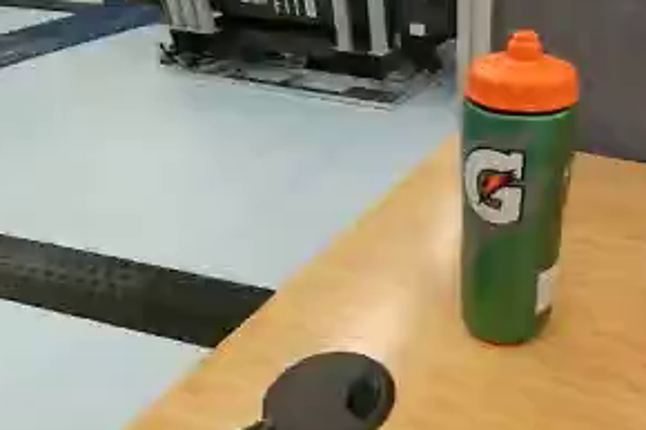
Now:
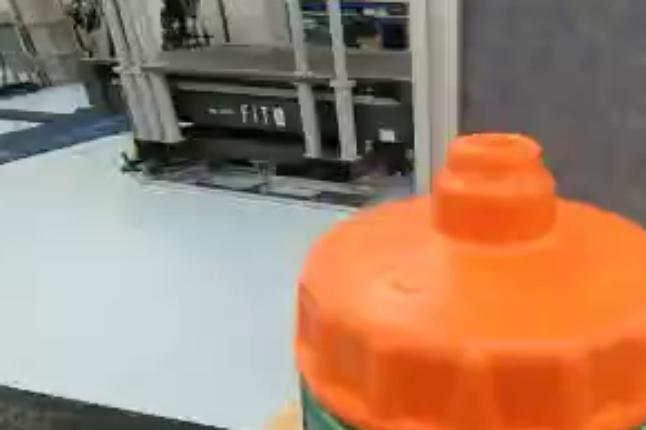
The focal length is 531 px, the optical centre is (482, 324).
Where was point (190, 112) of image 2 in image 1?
[223, 2]
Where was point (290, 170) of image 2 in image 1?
[321, 64]
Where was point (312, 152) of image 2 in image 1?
[343, 45]
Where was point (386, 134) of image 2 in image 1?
[415, 28]
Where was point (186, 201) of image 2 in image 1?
[222, 94]
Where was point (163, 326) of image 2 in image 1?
[218, 207]
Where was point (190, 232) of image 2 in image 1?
[231, 124]
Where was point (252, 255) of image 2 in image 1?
[291, 146]
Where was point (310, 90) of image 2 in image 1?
out of view
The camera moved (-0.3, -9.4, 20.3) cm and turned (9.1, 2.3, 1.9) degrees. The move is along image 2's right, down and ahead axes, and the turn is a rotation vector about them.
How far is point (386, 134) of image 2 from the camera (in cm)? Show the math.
Same point in image 1: (415, 28)
Lens distortion: small
Corrected for the turn = (415, 28) rotated by (-9.1, -2.3, -1.9) degrees = (391, 131)
Parallax in x = 391 - 386 = 5 px, too small to triangulate
Estimated depth ≈ 250.1 cm
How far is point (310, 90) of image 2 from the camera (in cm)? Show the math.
Same point in image 1: out of view, so can't triangulate
Estimated depth ≈ 236.0 cm
